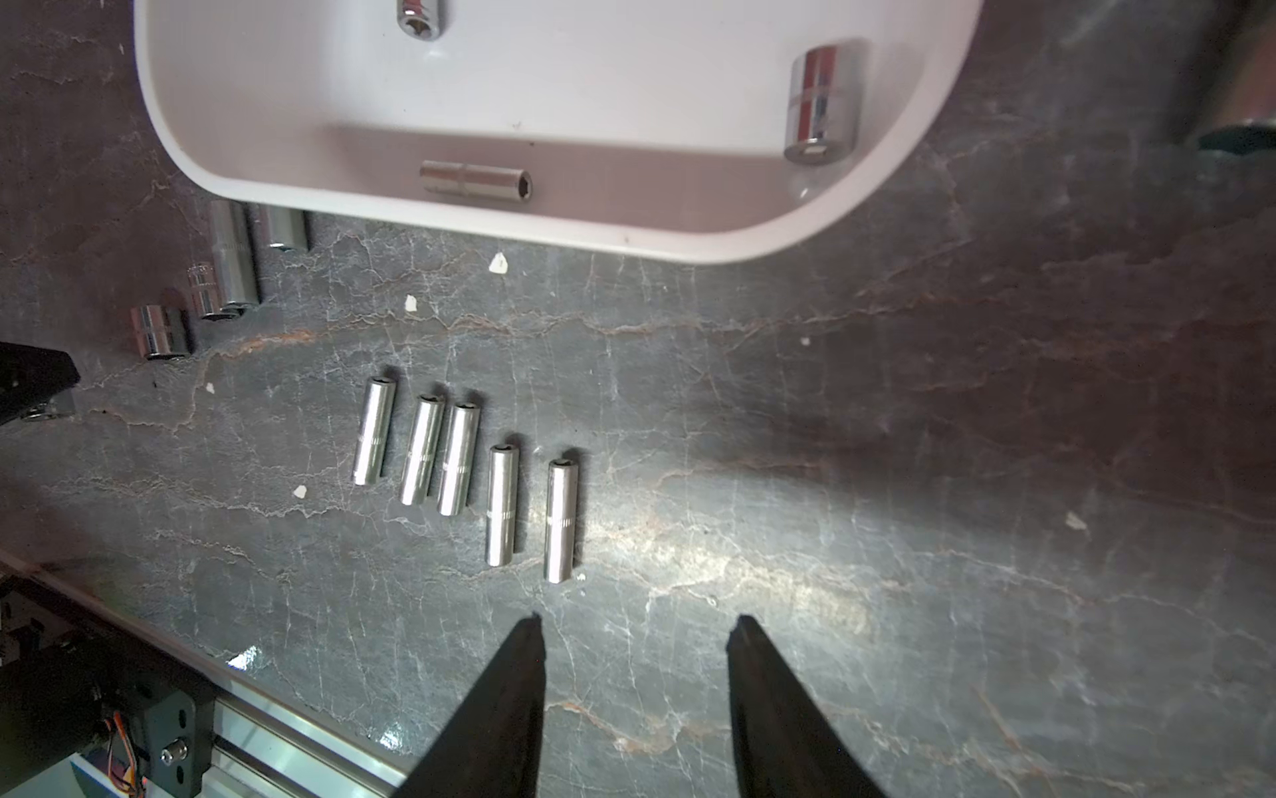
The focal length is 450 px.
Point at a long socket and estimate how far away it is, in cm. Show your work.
Location: (462, 430)
Endpoints: (450, 515), (466, 403)
Apparent span = √((466 − 450)² + (515 − 403)²) = 113 px
Real span ≈ 4.7 cm
Distance = focal length × real span / apparent span = 450 × 4.7 / 113 = 18.7 cm
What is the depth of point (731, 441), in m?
0.168
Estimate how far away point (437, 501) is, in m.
0.198
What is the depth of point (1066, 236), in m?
0.135
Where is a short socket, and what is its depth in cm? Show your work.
Location: (560, 503)
Endpoints: (558, 583), (563, 458)
Apparent span = √((563 − 558)² + (583 − 458)²) = 125 px
Real span ≈ 4.8 cm
Distance = focal length × real span / apparent span = 450 × 4.8 / 125 = 17.3 cm
